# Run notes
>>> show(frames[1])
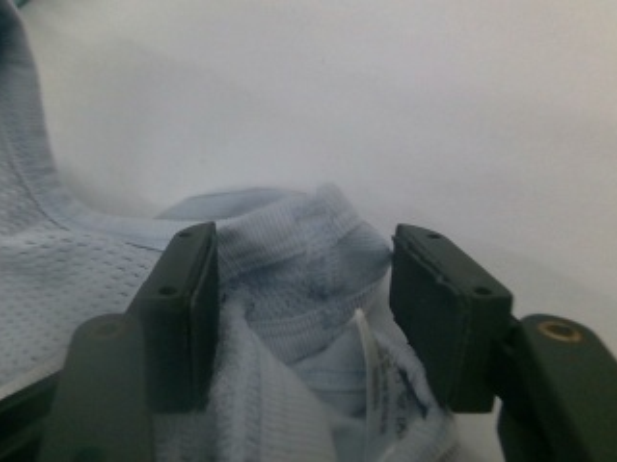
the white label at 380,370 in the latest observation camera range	9.6 centimetres.
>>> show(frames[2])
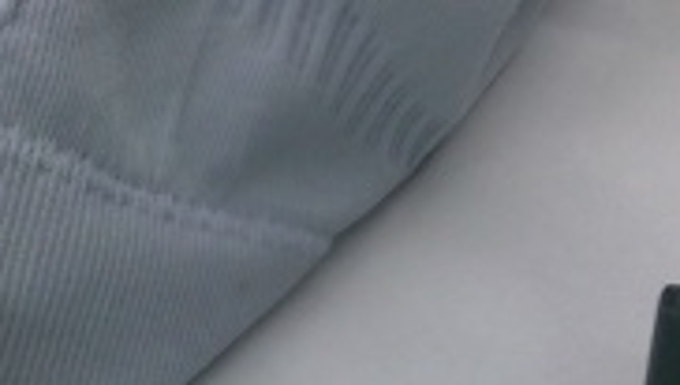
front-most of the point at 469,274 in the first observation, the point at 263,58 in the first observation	The point at 469,274 in the first observation.
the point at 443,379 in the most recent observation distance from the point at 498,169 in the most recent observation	5.0 centimetres.
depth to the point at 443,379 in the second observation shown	13.9 centimetres.
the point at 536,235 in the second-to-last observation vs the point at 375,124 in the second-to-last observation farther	The point at 375,124 in the second-to-last observation.
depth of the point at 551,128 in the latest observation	18.0 centimetres.
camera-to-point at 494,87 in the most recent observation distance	18.7 centimetres.
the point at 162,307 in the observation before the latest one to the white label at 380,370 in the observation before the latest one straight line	5.2 centimetres.
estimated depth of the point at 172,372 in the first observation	7.2 centimetres.
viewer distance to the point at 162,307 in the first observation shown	6.9 centimetres.
